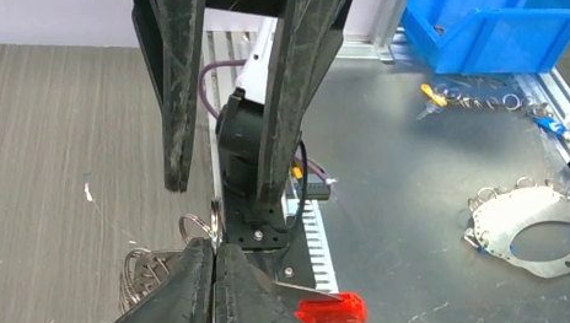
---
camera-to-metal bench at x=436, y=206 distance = 69.9 centimeters
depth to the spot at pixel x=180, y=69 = 13.3 centimeters
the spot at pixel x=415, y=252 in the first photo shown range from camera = 64.6 centimeters
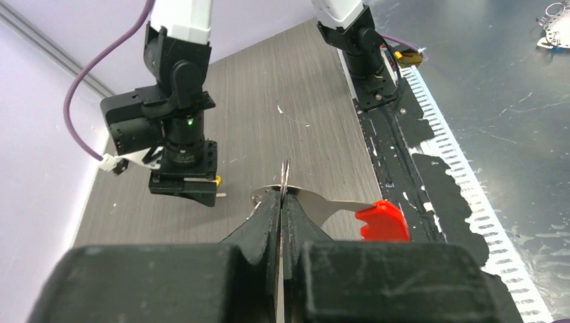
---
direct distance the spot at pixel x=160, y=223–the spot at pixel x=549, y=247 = 62.8 centimeters
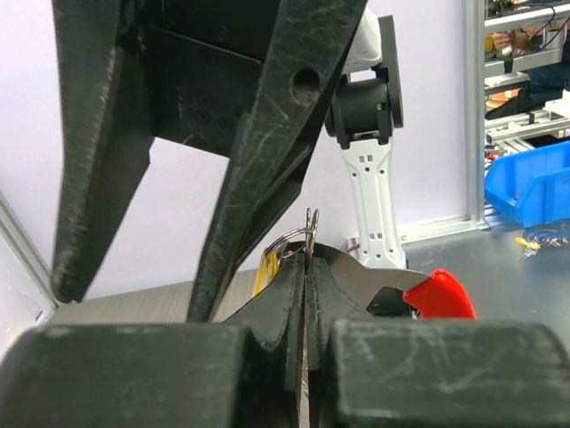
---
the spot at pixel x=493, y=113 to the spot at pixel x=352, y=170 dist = 122.5 centimeters
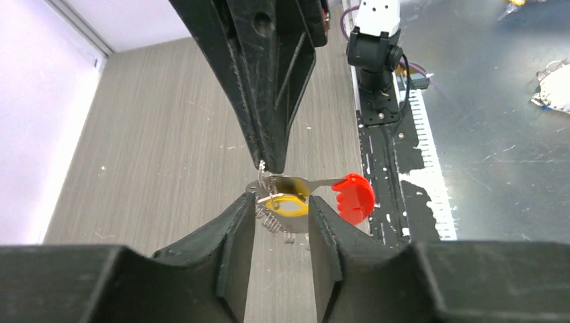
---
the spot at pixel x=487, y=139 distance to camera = 49.9 centimeters
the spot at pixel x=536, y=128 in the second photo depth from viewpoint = 40.3 centimeters
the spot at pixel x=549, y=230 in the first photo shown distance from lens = 70.4 centimeters
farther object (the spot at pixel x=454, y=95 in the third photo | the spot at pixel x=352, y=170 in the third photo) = the spot at pixel x=454, y=95 in the third photo
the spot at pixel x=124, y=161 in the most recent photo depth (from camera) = 68.4 centimeters
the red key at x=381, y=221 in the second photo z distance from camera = 16.1 centimeters
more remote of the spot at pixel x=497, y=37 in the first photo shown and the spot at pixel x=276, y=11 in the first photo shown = the spot at pixel x=497, y=37 in the first photo shown
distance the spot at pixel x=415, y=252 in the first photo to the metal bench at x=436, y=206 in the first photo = 8.2 centimeters
